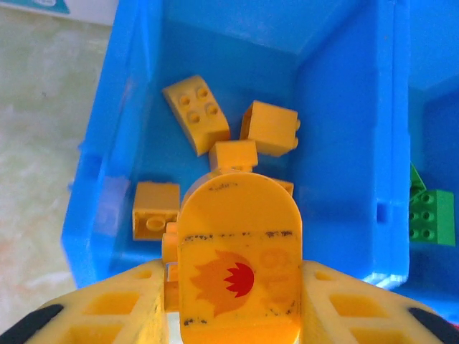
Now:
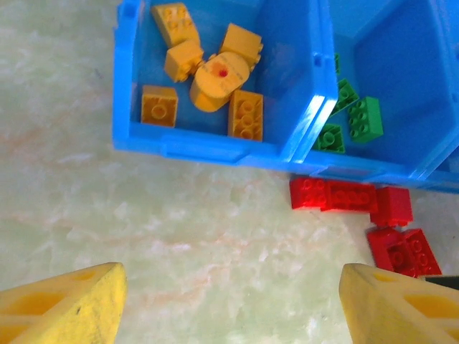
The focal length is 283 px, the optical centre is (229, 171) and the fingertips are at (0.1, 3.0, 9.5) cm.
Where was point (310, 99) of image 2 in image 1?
[366, 273]
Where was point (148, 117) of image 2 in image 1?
[142, 231]
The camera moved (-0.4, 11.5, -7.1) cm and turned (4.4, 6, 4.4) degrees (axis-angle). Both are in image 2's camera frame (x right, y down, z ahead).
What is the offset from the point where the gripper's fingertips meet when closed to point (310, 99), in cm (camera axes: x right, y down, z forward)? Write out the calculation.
Same point in image 1: (366, 273)
Lens distortion: small
With the camera's turn undone = (366, 273) rotated by (-4.4, -6, -4.4) degrees = (342, 283)
Disparity in y = 283 - 99 = 184 px
Pixels from centre = 283 - 171 = 112 px
Depth = (focal length * move down - pixels from centre * move ahead) / disparity = (283 * 11.5 - 112 * (-7.1)) / 184 = (3254.5 - (-795.2)) / 184 = 4049.7 / 184 = 22.0 cm
Right of the camera = (x - centre x) * depth / focal length = (310 - 229) * 22.0 / 283 = 6.3 cm
Down from the camera = (y - centre y) * depth / focal length = (99 - 171) * 22.0 / 283 = -5.6 cm
From the fingertips = (right, down, depth) - fingertips = (6.3, -5.6, 22.0) - (0.1, 3.0, 9.5) = (6.2, -8.6, 12.5) cm
Between the fingers? no
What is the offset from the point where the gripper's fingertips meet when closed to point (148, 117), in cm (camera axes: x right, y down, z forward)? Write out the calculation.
Same point in image 1: (142, 231)
Lens distortion: small
With the camera's turn undone = (142, 231) rotated by (-4.4, -6, -4.4) degrees = (112, 265)
Disparity in y = 265 - 117 = 148 px
Pixels from centre = 265 - 171 = 94 px
Depth = (focal length * move down - pixels from centre * move ahead) / disparity = (283 * 11.5 - 94 * (-7.1)) / 148 = (3254.5 - (-667.4)) / 148 = 3921.9 / 148 = 26.5 cm
Right of the camera = (x - centre x) * depth / focal length = (148 - 229) * 26.5 / 283 = -7.6 cm
Down from the camera = (y - centre y) * depth / focal length = (117 - 171) * 26.5 / 283 = -5.1 cm
From the fingertips = (right, down, depth) - fingertips = (-7.6, -5.1, 26.5) - (0.1, 3.0, 9.5) = (-7.7, -8.1, 17.0) cm
Between the fingers? no
